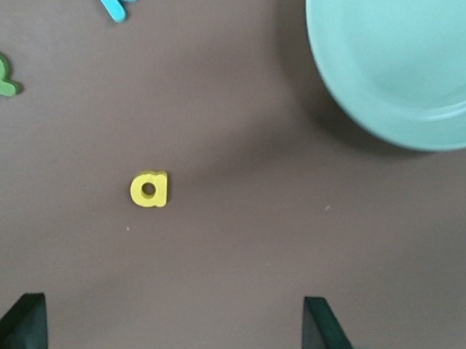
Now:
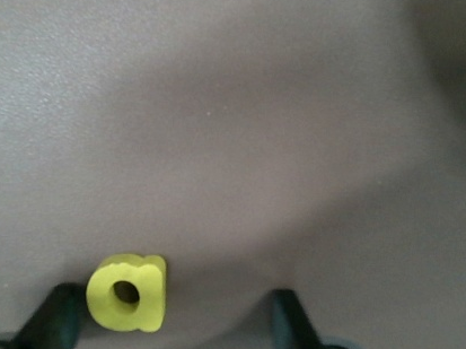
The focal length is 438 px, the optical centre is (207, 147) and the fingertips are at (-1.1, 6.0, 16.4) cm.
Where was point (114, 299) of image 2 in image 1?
[143, 192]
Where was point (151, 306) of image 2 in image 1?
[161, 194]
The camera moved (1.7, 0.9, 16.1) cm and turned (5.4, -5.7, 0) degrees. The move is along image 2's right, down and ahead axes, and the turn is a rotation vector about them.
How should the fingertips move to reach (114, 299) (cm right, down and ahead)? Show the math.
Same point in image 1: (143, 192)
Lens distortion: small
Corrected for the turn = (143, 192) rotated by (-5.4, 5.7, 0) degrees = (186, 234)
Parallax in x = 186 − 114 = 72 px
Pixels from centre = 186 − 207 = -21 px
Depth = (focal length × move right − pixels from centre × move ahead) / parallax = (438 × 1.7 − (-21) × 16.1) / 72 = (744.6 − (-338.1)) / 72 = 1082.7 / 72 = 15.0 cm
Right of the camera = (x − centre x) × depth / focal length = (114 − 207) × 15.0 / 438 = -3.2 cm
Down from the camera = (y − centre y) × depth / focal length = (299 − 147) × 15.0 / 438 = 5.2 cm
From the fingertips = (right, down, depth) − fingertips = (-3.2, 5.2, 15.0) − (-1.1, 6.0, 16.4) = (-2.1, -0.8, -1.4) cm
Between the fingers? maybe
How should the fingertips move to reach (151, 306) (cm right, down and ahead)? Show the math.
Same point in image 1: (161, 194)
Lens distortion: small
Corrected for the turn = (161, 194) rotated by (-5.4, 5.7, 0) degrees = (204, 236)
Parallax in y = 236 − 306 = -70 px
Pixels from centre = 236 − 147 = 89 px
Depth = (focal length × move down − pixels from centre × move ahead) / parallax = (438 × 0.9 − 89 × 16.1) / (-70) = (394.2 − 1432.9) / (-70) = -1038.7 / (-70) = 14.8 cm
Right of the camera = (x − centre x) × depth / focal length = (151 − 207) × 14.8 / 438 = -1.9 cm
Down from the camera = (y − centre y) × depth / focal length = (306 − 147) × 14.8 / 438 = 5.4 cm
From the fingertips = (right, down, depth) − fingertips = (-1.9, 5.4, 14.8) − (-1.1, 6.0, 16.4) = (-0.8, -0.6, -1.6) cm
Between the fingers? yes
